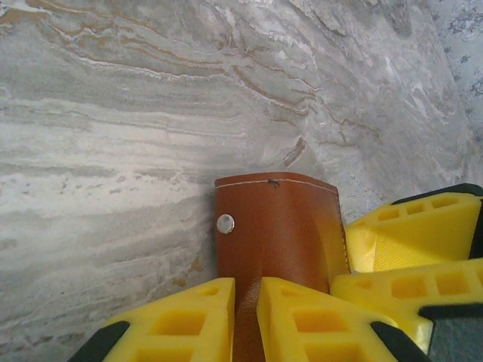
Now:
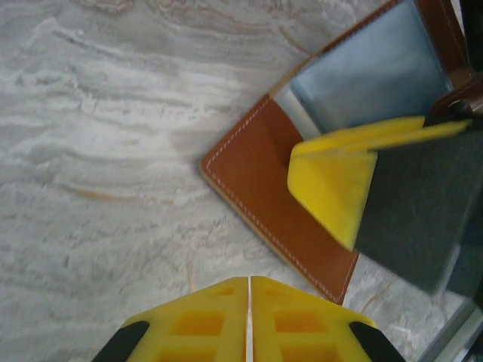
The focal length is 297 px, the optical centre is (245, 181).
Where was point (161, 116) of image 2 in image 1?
[62, 194]
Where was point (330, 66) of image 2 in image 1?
moved
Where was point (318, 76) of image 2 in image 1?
moved
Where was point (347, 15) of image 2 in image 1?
[306, 56]
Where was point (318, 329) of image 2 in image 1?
on the gripper
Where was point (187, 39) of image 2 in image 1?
[106, 79]
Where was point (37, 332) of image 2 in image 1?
out of view
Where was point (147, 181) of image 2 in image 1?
[32, 309]
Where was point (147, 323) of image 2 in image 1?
on the gripper
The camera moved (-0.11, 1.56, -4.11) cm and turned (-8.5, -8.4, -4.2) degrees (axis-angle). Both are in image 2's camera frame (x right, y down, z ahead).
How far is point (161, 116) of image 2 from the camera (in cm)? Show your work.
In image 1: (62, 194)
Lens distortion: small
Without the rotation = (62, 194) rotated by (8.5, 8.4, 4.2) degrees = (118, 139)
Parallax in x = 118 - 161 = -43 px
Pixels from centre = 118 - 245 = -127 px
Depth = (focal length × move right - pixels from centre × move ahead) / parallax = (297 × (-0.11) - (-127) × (-4.11)) / (-43) = (-32.67 - 521.97) / (-43) = -554.64 / (-43) = 12.9 cm
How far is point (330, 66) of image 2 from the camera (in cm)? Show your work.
In image 1: it moved, so can't triangulate
Depth ≈ 15.6 cm
